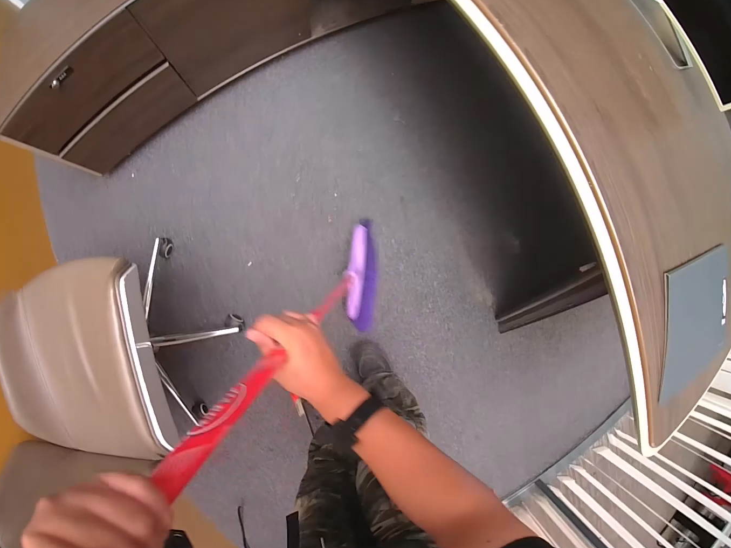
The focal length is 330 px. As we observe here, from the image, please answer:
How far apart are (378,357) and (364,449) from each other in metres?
0.666

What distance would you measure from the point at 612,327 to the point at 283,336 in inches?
61.44

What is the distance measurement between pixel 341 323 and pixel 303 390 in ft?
2.262

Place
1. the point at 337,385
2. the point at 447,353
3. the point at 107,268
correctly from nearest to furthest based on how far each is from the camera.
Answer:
1. the point at 337,385
2. the point at 107,268
3. the point at 447,353

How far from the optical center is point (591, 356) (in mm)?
1215

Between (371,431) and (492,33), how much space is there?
1.717 ft

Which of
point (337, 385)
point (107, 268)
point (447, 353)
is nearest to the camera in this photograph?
point (337, 385)

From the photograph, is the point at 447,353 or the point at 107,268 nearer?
the point at 107,268

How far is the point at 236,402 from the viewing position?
237mm

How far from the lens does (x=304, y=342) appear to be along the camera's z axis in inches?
13.98

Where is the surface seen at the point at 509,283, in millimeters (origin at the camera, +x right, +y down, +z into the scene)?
(520, 31, 1123)

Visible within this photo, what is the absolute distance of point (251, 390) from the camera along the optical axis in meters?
0.282

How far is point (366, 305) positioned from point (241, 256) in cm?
43.0

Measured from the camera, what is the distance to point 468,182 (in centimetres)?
114.1

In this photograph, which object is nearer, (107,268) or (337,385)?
(337,385)

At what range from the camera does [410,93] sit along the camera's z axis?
3.475 ft

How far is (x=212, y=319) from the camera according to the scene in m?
0.993

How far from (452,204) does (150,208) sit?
107.2cm

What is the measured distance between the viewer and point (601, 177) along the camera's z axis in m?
0.352

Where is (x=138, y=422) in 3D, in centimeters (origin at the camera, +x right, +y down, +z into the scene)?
(-40.4, 26.2, 44.6)

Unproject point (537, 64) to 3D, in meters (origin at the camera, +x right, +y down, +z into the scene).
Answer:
(0.232, -0.283, 0.336)

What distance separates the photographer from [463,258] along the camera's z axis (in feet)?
3.677
